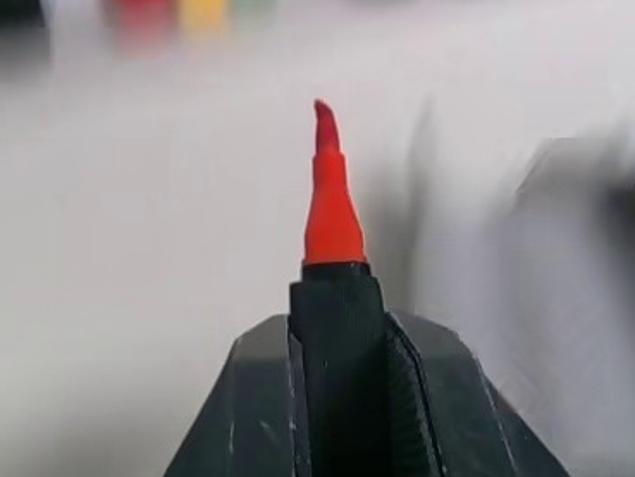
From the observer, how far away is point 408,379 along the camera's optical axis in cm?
7.4

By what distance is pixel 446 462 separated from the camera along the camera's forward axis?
0.207ft

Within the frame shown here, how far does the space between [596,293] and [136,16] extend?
1.229ft

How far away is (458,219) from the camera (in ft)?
1.05

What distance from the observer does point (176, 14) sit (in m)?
0.51

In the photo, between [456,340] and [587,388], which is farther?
[587,388]

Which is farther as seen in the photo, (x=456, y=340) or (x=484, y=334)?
(x=484, y=334)

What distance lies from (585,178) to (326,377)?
294 millimetres

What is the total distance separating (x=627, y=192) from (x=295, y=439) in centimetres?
31.0

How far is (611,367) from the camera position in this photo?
253mm

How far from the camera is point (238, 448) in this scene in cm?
6.4

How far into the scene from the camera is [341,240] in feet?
0.32

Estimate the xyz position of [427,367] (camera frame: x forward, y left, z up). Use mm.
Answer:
(75, -12, -14)

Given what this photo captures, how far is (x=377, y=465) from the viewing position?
7.9cm

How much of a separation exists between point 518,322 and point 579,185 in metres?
0.10

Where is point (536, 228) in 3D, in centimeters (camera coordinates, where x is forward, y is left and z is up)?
(31.6, -9.9, 0.4)

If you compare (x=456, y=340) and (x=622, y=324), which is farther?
(x=622, y=324)

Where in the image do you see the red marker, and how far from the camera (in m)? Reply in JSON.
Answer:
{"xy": [329, 207], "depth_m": 0.104}
